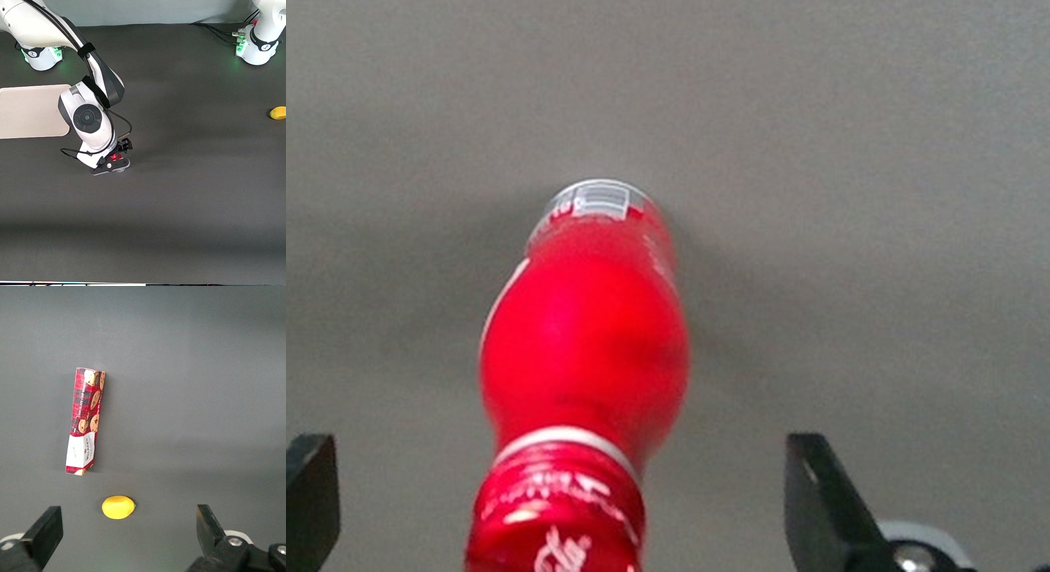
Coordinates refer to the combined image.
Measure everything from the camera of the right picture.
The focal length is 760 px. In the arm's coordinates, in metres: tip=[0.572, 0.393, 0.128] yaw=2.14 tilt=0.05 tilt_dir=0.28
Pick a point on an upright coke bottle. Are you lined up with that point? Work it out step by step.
Upright coke bottle: at (583, 344)
Where the gripper would land: (553, 447)
Gap right in the image ~ 0.007 m
Gap up in the image ~ 0.023 m
Image right, in the arm's axes = (cos(yaw), sin(yaw)) = (cos(2.14), sin(2.14)) = (-0.539, 0.842)
Image up, in the arm's axes = (-sin(yaw), cos(yaw)) = (-0.842, -0.539)
Move = gap right * image right + gap up * image up = 0.007 * (-0.539, 0.842) + 0.023 * (-0.842, -0.539) = (-0.023, -0.007) m
New position = tip + move = (0.572, 0.393) + (-0.023, -0.007) = (0.549, 0.386) m
Length of the move = sqrt((-0.023)**2 + (-0.007)**2) = 0.024 m
Lined up (within 0.02 m)? 0.024 >= 0.02, so no
